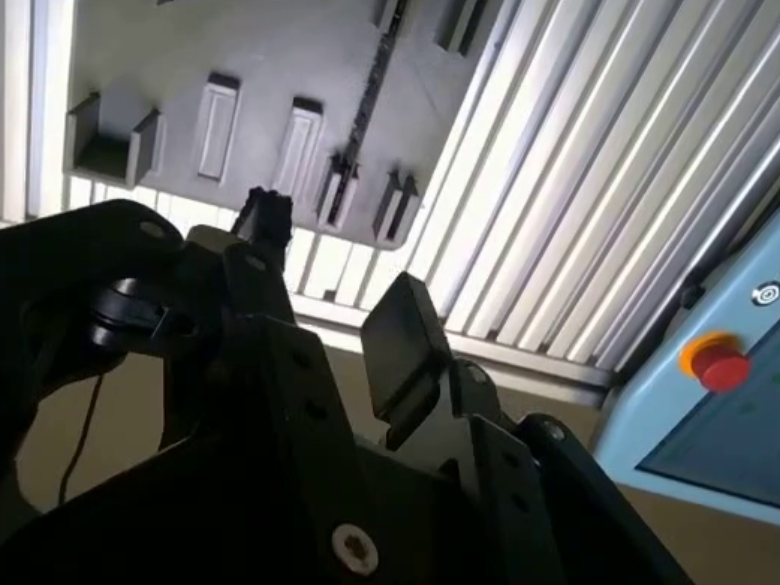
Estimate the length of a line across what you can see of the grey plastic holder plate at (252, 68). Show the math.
True size ≈ 20.7 cm
Opposite edges: (78, 3), (463, 94)
Apparent size = √((463 - 78)² + (94 - 3)²) = 396 px
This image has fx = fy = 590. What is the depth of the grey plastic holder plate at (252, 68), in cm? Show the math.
Distance from the camera = focal length × true size / apparent size = 590 × 20.7 / 396 = 30.8 cm
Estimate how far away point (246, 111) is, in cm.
32.7
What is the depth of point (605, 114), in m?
0.333
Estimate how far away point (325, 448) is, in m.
0.074
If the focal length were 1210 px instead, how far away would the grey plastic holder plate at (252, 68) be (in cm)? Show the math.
Distance from the camera = focal length × true size / apparent size = 1210 × 20.7 / 396 = 63.2 cm
